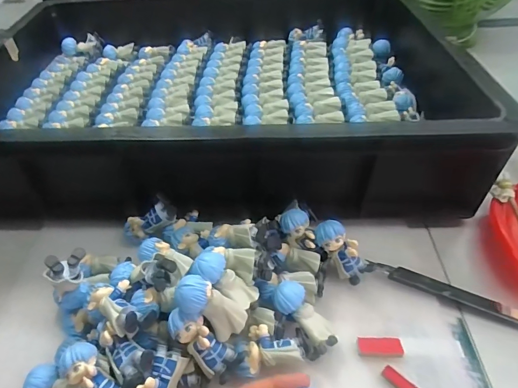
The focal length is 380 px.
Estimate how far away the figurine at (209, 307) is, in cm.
28.0
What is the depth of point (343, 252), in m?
0.333
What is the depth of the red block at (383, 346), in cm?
31.3
